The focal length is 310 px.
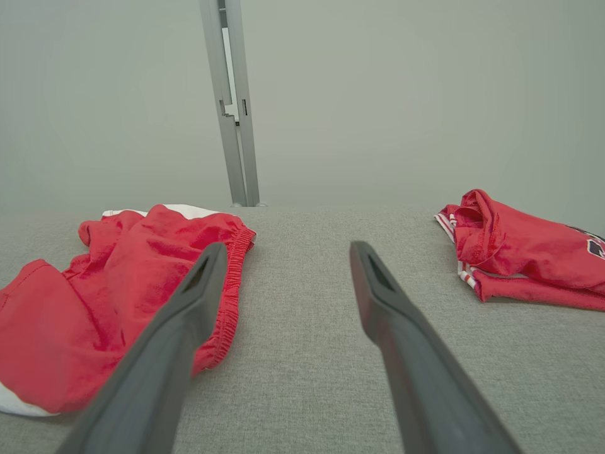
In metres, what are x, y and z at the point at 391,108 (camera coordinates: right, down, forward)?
(0.197, -0.264, 0.707)

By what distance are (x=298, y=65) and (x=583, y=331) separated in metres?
0.638

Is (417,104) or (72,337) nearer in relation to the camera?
(72,337)

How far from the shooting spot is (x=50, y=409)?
0.630ft

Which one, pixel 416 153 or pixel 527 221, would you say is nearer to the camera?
pixel 527 221

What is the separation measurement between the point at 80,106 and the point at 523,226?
92.4 cm

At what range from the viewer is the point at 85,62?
67.0 centimetres

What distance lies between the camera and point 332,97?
69.8cm

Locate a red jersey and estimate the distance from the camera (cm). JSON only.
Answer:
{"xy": [541, 258], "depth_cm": 31.6}

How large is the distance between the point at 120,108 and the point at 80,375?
2.363 feet

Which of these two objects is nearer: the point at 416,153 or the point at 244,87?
the point at 244,87

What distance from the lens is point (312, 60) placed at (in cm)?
66.3

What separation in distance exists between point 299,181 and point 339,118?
180 mm

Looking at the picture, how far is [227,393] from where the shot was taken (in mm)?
231

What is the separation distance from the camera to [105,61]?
0.669 metres

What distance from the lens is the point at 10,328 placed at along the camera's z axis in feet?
0.820

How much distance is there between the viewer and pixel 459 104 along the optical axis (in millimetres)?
701

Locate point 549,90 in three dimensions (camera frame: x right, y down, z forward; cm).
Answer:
(52.5, -29.1, 68.6)

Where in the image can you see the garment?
(106,296)
